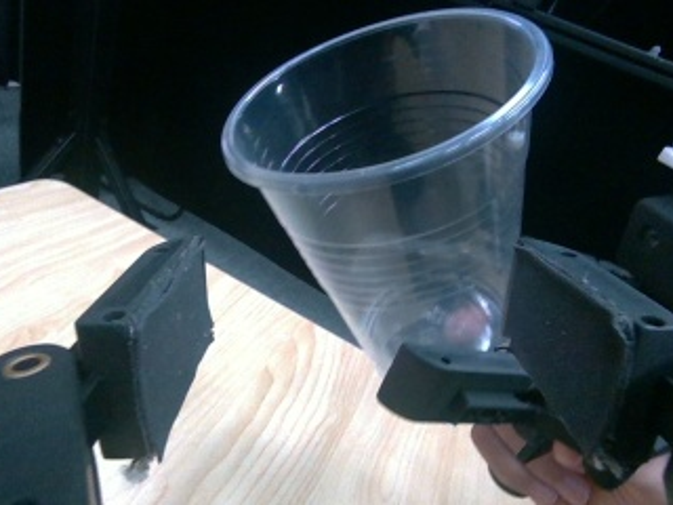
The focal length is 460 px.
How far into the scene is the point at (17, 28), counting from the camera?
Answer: 1978 millimeters
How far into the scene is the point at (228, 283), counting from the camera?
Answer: 477 millimeters
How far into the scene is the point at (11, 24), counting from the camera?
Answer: 1945 millimeters
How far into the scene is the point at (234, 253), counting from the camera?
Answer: 1536 millimeters
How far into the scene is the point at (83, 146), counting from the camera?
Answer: 1331 millimeters
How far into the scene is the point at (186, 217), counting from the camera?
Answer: 1553 millimeters
